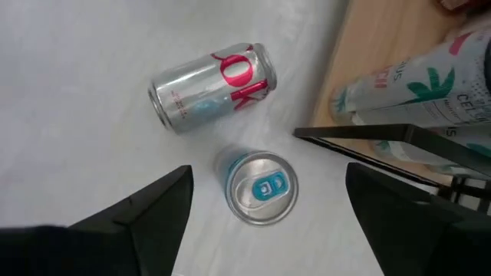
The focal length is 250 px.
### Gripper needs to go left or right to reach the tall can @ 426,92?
right

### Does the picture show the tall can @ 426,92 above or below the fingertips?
above

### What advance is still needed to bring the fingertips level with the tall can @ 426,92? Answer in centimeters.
7.0

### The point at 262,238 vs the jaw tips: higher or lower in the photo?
lower

